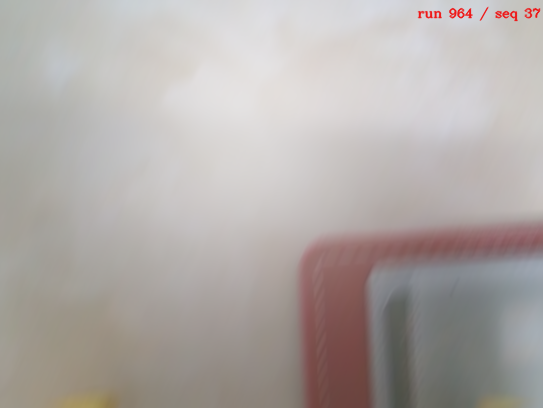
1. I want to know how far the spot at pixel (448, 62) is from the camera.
95 mm.
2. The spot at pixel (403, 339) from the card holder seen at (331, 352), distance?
14 mm.
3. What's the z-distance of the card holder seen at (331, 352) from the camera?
93 mm.
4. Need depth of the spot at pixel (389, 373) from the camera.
93 mm.
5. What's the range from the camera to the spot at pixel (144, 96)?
93 mm.
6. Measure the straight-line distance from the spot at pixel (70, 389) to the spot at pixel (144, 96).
58 mm.
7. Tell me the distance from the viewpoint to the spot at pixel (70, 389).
94 mm.
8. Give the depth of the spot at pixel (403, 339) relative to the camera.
93 mm.
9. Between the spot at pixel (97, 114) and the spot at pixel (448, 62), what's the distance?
67 mm.
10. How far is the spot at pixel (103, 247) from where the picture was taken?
94 mm.
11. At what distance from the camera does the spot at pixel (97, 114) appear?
93 mm.
